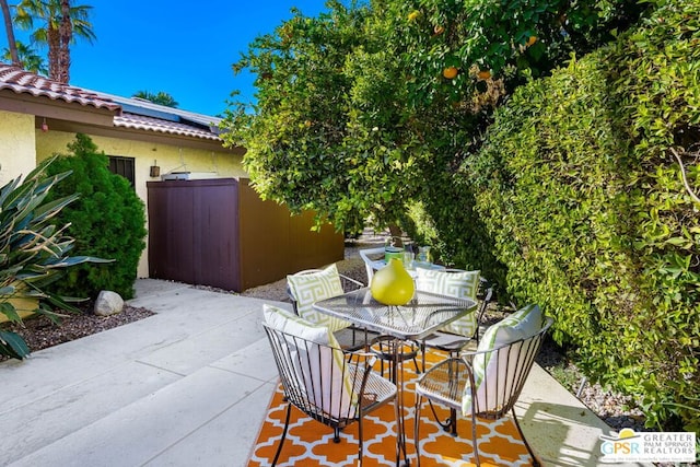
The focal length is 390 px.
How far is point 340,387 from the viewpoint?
2385 mm

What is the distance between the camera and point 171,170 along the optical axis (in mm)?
9148

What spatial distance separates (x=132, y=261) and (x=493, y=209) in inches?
233

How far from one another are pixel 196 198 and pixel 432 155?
16.9 feet

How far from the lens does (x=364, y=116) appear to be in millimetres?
4727

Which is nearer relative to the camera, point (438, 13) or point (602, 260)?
point (602, 260)

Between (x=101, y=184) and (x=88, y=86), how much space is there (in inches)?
506

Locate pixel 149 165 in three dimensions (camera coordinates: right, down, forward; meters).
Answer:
(-4.54, -1.53, 8.72)

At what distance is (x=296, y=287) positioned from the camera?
3.85m

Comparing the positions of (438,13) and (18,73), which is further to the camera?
(18,73)

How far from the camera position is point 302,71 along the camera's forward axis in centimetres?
527

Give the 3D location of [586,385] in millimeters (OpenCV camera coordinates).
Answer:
(2300, 1477, 3744)

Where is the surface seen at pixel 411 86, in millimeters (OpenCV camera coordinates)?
(709, -1683, 4426)

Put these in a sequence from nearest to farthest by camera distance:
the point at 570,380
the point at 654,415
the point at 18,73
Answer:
the point at 654,415
the point at 570,380
the point at 18,73

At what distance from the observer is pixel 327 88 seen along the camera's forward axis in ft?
17.3

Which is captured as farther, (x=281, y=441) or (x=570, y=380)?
(x=570, y=380)

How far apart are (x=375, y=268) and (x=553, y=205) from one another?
118 inches

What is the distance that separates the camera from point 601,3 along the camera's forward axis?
11.6ft

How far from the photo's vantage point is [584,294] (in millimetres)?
2979

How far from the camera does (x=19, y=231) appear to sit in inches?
176

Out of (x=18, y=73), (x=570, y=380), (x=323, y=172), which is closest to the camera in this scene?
(x=570, y=380)

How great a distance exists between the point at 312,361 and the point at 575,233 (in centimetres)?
219

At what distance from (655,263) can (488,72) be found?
2.64 metres
